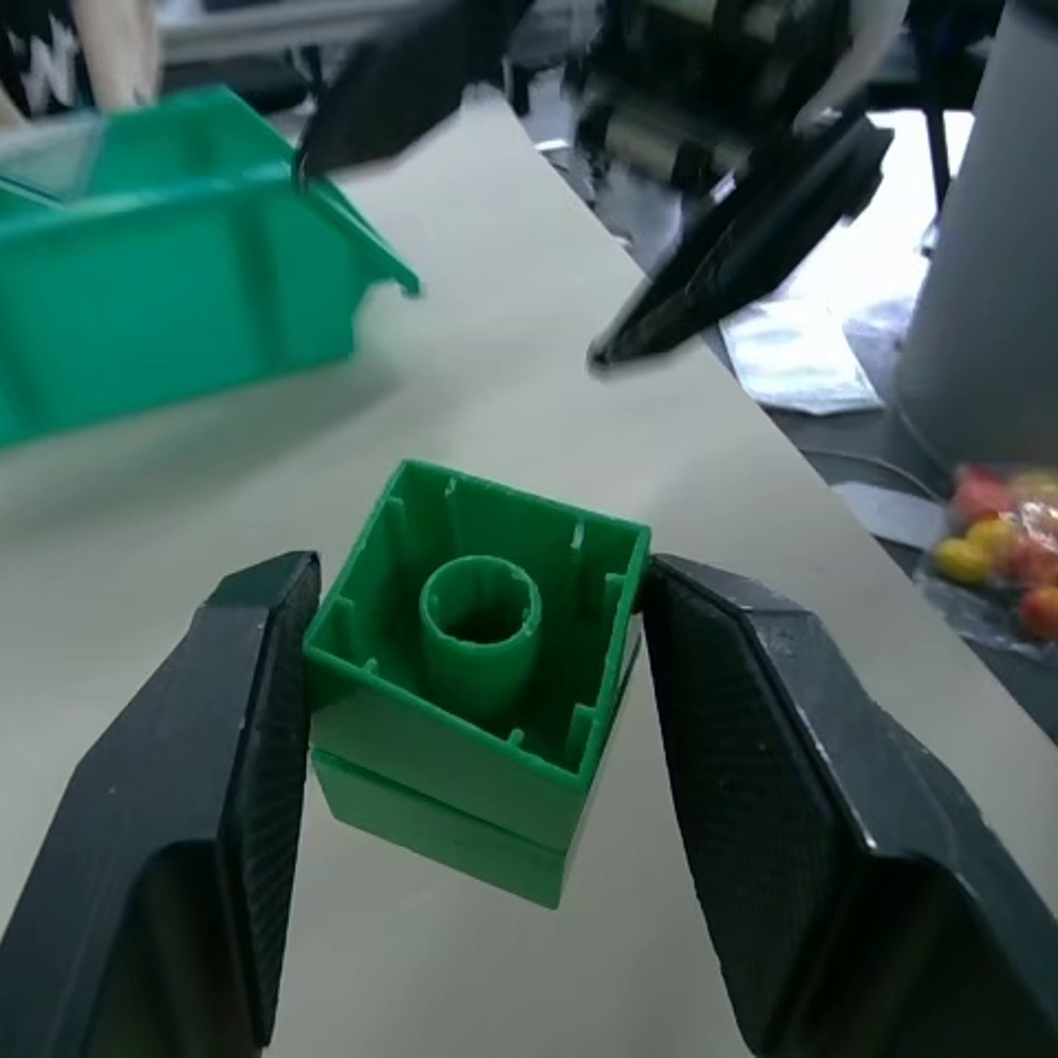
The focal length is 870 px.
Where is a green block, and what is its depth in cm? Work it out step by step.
Position in the image: (494, 695)
Endpoints: (419, 803), (522, 493)
Apparent span = sqrt((522 - 419)**2 + (803 - 493)**2) = 327 px
True span ~ 3.8 cm
Distance from the camera = focal length * true span / apparent span = 870 * 3.8 / 327 = 10.1 cm
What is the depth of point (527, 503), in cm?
10.1
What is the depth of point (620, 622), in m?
0.089
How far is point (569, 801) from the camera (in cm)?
8.6
